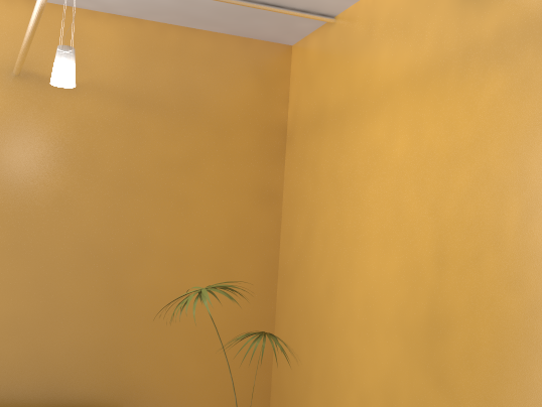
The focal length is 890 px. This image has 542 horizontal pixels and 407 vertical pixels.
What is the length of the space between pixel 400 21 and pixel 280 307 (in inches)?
129

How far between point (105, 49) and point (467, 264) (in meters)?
4.51

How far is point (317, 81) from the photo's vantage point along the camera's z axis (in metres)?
8.60

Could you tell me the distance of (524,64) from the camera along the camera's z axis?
540 centimetres

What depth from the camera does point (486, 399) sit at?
5430mm

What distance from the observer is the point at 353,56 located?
25.8ft

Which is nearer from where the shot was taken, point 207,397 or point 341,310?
point 341,310

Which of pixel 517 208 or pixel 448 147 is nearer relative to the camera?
pixel 517 208

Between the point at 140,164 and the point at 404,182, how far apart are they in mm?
3032

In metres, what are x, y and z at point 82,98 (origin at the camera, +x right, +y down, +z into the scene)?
(-1.78, -1.00, 8.59)

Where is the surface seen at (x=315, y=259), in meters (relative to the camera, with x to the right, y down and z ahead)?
(0.42, 0.52, 8.22)

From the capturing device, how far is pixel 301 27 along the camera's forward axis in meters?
8.74

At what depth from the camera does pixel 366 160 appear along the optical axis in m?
7.39

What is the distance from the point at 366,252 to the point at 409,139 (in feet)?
3.46

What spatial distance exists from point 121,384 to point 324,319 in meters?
2.09

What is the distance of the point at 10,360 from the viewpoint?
8.18 m

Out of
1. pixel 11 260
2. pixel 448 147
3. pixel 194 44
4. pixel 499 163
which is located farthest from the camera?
pixel 194 44

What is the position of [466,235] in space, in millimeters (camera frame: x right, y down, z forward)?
(1291, 209, 5820)

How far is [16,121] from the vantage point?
8.37 metres

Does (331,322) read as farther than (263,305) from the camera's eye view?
No

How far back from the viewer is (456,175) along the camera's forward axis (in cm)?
601

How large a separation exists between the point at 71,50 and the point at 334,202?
2699 mm

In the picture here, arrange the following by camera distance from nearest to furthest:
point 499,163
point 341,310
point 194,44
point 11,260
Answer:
point 499,163 < point 341,310 < point 11,260 < point 194,44
